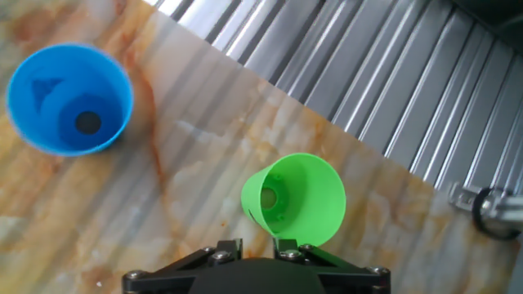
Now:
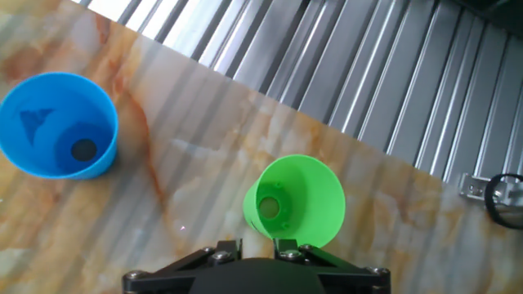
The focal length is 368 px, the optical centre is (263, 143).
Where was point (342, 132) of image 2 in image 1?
[345, 131]
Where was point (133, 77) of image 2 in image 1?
[145, 53]
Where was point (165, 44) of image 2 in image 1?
[180, 23]
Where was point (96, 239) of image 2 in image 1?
[94, 214]
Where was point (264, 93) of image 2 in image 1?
[273, 84]
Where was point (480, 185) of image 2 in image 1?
[469, 196]
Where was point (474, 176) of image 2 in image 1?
[464, 186]
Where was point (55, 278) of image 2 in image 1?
[50, 248]
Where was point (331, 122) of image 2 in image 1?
[335, 119]
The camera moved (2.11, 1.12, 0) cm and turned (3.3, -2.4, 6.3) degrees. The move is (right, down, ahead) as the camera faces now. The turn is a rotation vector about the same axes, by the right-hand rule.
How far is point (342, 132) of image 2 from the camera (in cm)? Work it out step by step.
Match in image 1: (345, 131)
Lens distortion: small
Corrected for the turn = (345, 131) rotated by (-3.3, 2.4, -6.3) degrees = (361, 142)
Parallax in x = 361 - 342 = 19 px
Pixels from centre = 361 - 263 = 98 px
Depth = (focal length * move right - pixels from centre * move ahead) / parallax = (368 * 2.11 - 98 * 0) / 19 = (776.48 - 0) / 19 = 776.48 / 19 = 40.9 cm
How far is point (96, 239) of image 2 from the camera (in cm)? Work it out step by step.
Match in image 1: (94, 214)
Lens distortion: small
Corrected for the turn = (94, 214) rotated by (-3.3, 2.4, -6.3) degrees = (120, 252)
Parallax in x = 120 - 96 = 24 px
Pixels from centre = 120 - 263 = -143 px
Depth = (focal length * move right - pixels from centre * move ahead) / parallax = (368 * 2.11 - (-143) * 0) / 24 = (776.48 - 0) / 24 = 776.48 / 24 = 32.4 cm
